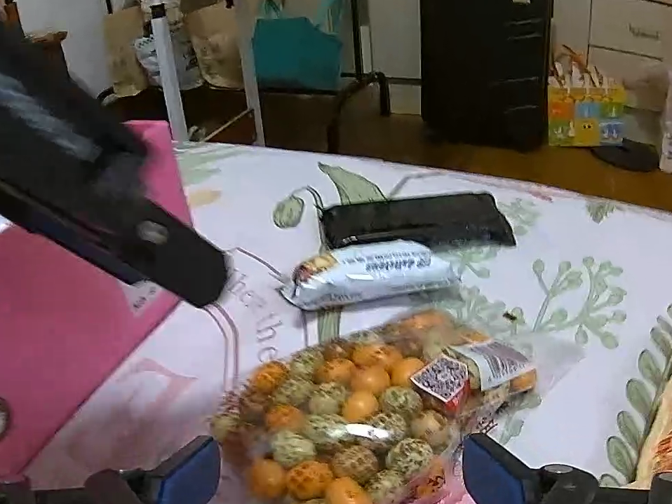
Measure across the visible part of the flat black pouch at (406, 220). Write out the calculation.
Physical size ≈ 12.5 cm
Endpoints: (320, 223), (506, 218)
Size in the image = √((506 - 320)² + (223 - 218)²) = 186 px
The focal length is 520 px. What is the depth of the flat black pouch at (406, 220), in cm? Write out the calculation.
Distance = focal length × physical size / size in the image = 520 × 12.5 / 186 = 34.9 cm
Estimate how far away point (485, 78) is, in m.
1.307
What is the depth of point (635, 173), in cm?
132.3
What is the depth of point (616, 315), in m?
0.268
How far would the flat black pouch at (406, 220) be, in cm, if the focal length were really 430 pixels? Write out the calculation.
Distance = focal length × physical size / size in the image = 430 × 12.5 / 186 = 28.9 cm
